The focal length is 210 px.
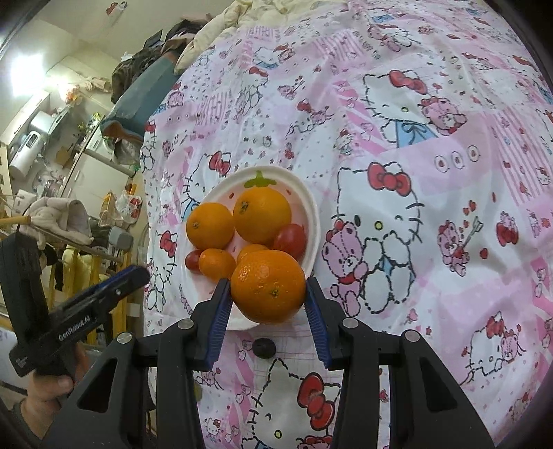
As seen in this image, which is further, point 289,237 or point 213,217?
point 213,217

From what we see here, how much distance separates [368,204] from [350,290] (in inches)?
3.03

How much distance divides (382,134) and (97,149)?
9.227 ft

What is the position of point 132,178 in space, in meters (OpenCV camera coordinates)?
(-1.705, -0.654, 2.227)

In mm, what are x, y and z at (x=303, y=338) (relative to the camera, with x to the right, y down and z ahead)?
(33, 102, 180)

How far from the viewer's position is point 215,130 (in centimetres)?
37.1

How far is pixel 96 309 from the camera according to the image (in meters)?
0.111

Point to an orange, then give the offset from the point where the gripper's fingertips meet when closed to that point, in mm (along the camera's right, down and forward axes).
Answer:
(268,285), offset (-1, -9, -26)

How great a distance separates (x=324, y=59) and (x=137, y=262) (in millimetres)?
1699

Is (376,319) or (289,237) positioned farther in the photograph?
(289,237)

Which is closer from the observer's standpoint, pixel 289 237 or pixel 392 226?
pixel 392 226

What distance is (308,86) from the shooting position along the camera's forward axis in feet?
0.877

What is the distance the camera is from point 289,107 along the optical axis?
11.43 inches

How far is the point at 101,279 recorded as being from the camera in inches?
54.31

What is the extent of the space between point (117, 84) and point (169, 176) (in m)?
0.675

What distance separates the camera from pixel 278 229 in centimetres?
20.6

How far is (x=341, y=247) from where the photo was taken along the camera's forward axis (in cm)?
17.7

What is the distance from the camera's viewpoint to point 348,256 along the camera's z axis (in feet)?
0.572
